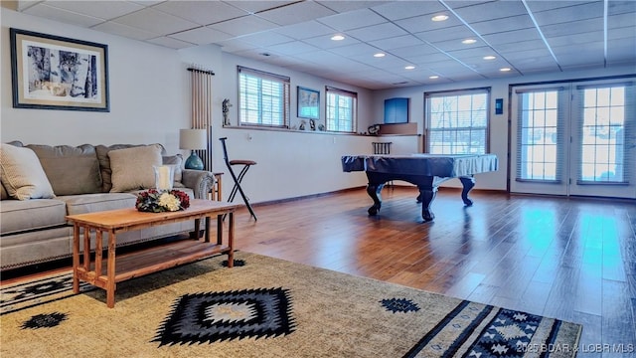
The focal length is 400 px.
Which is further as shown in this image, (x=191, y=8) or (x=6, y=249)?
(x=191, y=8)

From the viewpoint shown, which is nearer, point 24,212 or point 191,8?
point 24,212

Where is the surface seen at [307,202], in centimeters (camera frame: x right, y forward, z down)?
(-18, 680, 40)

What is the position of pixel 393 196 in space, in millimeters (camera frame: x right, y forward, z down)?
(1414, 7531, 328)

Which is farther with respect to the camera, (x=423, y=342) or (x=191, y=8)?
(x=191, y=8)

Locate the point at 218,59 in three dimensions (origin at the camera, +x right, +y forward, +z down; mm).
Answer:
(-1388, 5555, -1664)

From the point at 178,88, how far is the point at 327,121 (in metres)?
3.65

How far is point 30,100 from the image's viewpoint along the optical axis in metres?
3.75

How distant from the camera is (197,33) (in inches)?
168

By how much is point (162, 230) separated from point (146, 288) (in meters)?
1.19

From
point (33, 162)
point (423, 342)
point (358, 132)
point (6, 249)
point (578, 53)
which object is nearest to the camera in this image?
point (423, 342)

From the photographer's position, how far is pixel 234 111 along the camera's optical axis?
598 cm

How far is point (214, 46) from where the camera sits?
215 inches

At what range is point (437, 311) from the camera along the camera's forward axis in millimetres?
2172

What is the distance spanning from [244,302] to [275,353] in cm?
63

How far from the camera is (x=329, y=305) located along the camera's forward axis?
2.27m

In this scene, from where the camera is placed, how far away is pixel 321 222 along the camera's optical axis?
4.87 meters

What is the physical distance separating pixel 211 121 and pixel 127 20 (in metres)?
1.78

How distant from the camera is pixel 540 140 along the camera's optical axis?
7695 mm

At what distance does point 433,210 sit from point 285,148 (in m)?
2.65

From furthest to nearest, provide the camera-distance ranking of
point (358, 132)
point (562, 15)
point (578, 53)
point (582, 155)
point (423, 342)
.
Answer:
point (358, 132)
point (582, 155)
point (578, 53)
point (562, 15)
point (423, 342)

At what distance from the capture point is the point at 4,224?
2.66 metres

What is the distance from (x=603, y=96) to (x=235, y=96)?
21.0 ft
